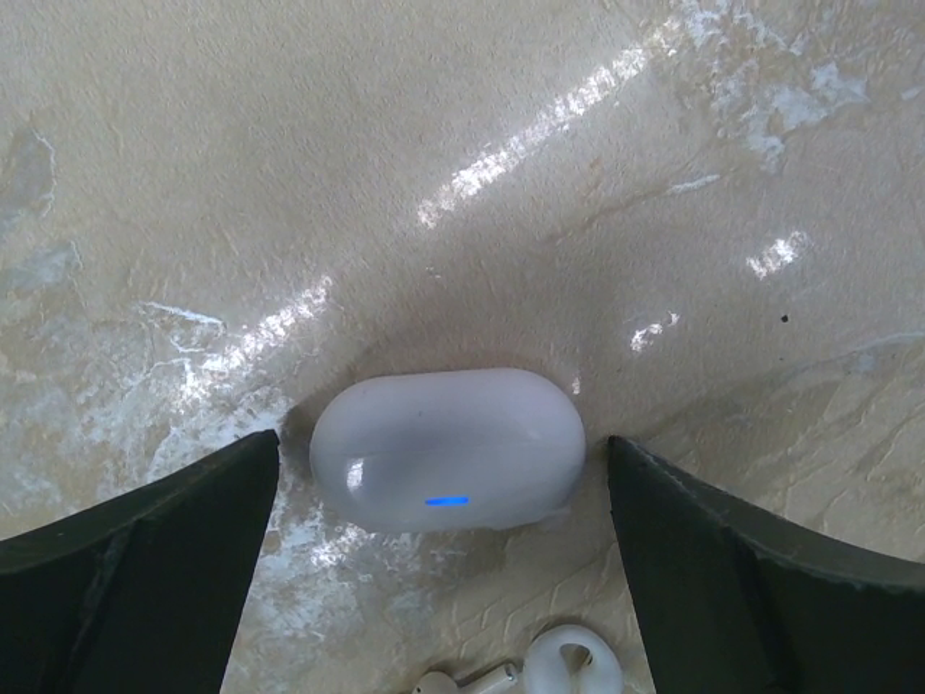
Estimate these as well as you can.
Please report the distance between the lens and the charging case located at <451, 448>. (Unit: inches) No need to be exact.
I'd say 5 inches.
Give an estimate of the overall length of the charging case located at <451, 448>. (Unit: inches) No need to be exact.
It measures roughly 3 inches.
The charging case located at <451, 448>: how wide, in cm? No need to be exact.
I'd say 4 centimetres.
